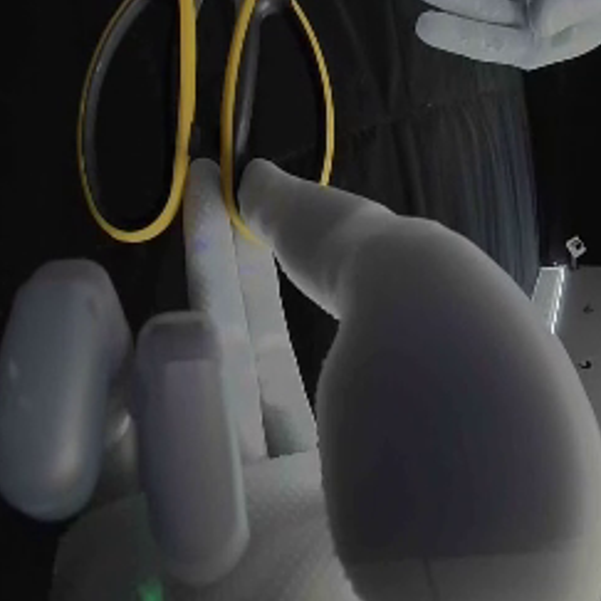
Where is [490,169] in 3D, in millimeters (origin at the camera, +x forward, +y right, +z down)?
(1326, 869, -485)

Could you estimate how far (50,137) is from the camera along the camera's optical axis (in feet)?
1.048

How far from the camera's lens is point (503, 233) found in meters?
1.508

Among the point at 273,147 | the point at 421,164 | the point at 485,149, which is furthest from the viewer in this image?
the point at 485,149

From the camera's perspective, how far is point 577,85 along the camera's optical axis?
1.677m

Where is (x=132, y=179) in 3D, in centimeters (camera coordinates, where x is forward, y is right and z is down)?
(39.1, -21.8, -12.3)

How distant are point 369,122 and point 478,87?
35.51 inches

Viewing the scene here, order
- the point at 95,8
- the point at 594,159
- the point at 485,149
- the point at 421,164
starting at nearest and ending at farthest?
the point at 95,8, the point at 421,164, the point at 485,149, the point at 594,159

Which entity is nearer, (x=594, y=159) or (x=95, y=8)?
(x=95, y=8)

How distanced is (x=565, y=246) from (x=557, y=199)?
33.3 cm

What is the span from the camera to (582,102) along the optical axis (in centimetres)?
169.8

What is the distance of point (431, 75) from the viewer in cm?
89.9

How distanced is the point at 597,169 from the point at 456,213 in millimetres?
1904

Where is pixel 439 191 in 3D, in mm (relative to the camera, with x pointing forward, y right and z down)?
(956, 427, -272)

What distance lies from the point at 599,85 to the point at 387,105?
2197 millimetres

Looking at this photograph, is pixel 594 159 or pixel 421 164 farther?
pixel 594 159

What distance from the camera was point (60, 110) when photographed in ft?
1.059

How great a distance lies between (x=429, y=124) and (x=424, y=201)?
20.0 cm

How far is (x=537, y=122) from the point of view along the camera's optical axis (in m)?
2.008

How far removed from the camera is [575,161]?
190.4 cm

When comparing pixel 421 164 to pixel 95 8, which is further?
pixel 421 164

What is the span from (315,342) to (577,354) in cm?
191.9

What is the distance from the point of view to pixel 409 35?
80.4 cm
